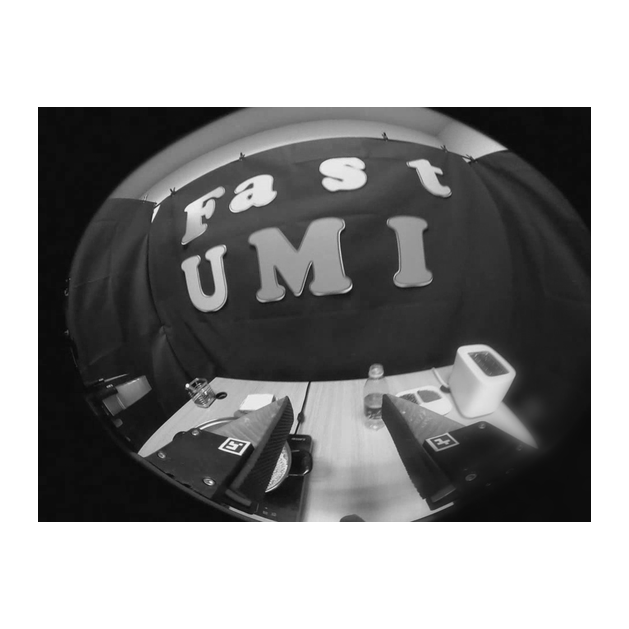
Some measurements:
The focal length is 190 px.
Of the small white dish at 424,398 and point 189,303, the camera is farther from point 189,303.
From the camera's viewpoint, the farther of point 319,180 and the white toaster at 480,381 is point 319,180.
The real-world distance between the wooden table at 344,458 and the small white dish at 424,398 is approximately 12.3 inches.
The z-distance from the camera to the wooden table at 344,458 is 11.8 inches.
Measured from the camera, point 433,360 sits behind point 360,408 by 6.3 inches.
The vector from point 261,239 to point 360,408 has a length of 28.6 inches.
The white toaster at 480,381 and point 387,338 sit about 15.9 inches from each other.
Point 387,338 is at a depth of 25.6 inches.
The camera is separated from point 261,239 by 23.6 inches.
